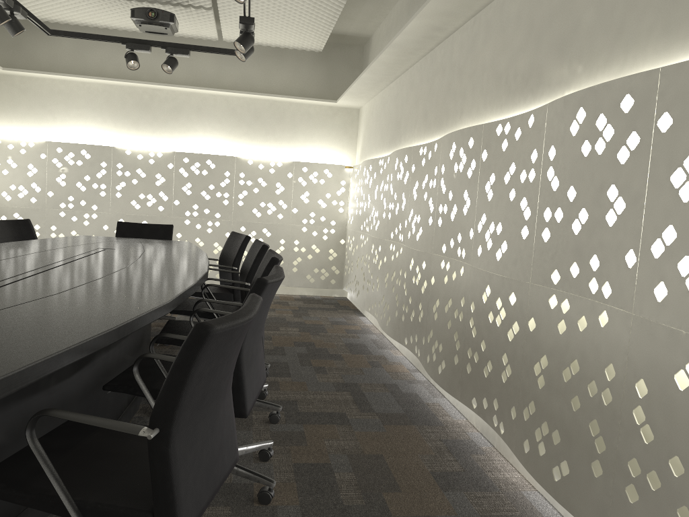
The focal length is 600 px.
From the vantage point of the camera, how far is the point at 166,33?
478 centimetres

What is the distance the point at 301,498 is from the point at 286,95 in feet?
16.1

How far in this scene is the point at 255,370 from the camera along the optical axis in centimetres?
199

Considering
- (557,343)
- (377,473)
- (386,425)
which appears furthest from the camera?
(386,425)

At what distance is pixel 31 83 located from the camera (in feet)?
19.0

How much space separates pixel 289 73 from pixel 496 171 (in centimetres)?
411

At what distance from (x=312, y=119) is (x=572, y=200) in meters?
4.63

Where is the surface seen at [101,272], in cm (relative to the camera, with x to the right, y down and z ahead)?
(-98, 6, 240)

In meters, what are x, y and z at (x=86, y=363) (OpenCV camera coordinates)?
(-0.87, 0.35, 2.01)

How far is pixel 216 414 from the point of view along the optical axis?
1.33m

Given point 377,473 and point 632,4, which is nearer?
point 632,4

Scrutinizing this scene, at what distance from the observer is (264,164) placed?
6113 mm

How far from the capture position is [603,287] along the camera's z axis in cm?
186

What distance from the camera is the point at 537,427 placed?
6.80 ft

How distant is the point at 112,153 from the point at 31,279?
4.06 meters

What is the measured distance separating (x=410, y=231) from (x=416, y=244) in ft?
0.67

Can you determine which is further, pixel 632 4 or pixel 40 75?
pixel 40 75

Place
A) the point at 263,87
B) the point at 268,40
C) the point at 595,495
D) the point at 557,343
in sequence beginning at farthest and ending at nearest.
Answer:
the point at 263,87, the point at 268,40, the point at 557,343, the point at 595,495

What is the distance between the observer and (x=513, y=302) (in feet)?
8.16

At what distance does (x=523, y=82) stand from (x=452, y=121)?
873 millimetres

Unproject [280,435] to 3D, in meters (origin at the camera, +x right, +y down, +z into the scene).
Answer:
(-0.27, 0.75, 2.54)

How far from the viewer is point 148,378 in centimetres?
194

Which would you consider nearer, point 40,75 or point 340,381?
point 340,381
